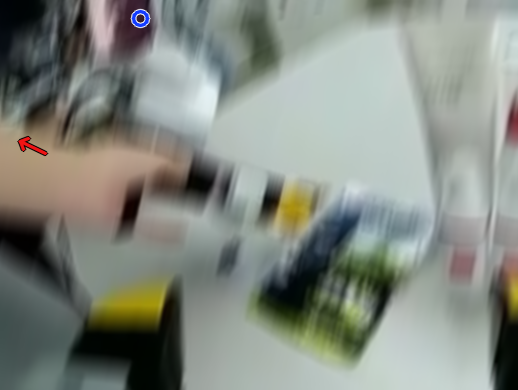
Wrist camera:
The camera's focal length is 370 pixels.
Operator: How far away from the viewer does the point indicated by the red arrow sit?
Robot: Around 20.1 centimeters
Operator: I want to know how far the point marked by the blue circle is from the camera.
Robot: Around 65.9 centimeters
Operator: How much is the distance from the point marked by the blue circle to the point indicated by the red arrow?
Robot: Around 56.4 centimeters
